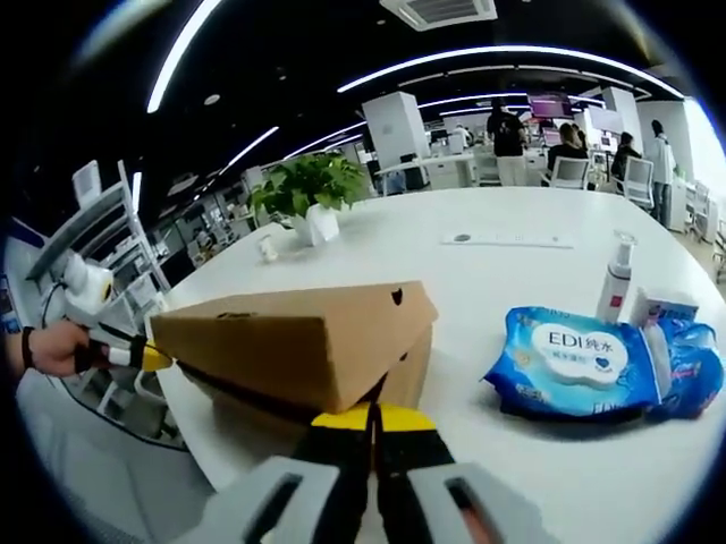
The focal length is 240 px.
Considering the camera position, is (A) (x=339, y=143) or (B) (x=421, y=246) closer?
(B) (x=421, y=246)

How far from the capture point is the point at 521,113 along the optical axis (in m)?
3.537

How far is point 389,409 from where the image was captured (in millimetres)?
100

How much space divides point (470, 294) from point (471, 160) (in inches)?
126.72

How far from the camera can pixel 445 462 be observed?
61mm

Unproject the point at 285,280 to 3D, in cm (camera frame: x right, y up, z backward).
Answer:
(-22.3, 2.7, -57.7)

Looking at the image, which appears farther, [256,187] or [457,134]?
[457,134]

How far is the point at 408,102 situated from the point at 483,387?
20.234 ft

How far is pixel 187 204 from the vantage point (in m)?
4.656

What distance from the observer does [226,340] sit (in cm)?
11.2

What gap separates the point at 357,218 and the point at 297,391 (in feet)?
2.925

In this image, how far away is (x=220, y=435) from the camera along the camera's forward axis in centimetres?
21.9

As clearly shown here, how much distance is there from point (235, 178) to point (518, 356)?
7.338m

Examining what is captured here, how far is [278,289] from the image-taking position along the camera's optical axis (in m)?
0.538

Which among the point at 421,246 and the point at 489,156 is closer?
the point at 421,246

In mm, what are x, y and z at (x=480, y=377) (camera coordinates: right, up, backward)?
(109, -88, -214)

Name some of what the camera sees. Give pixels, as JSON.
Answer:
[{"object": "pump bottle", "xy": [616, 278]}, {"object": "small carton", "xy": [664, 306]}]

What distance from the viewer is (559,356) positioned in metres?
0.155
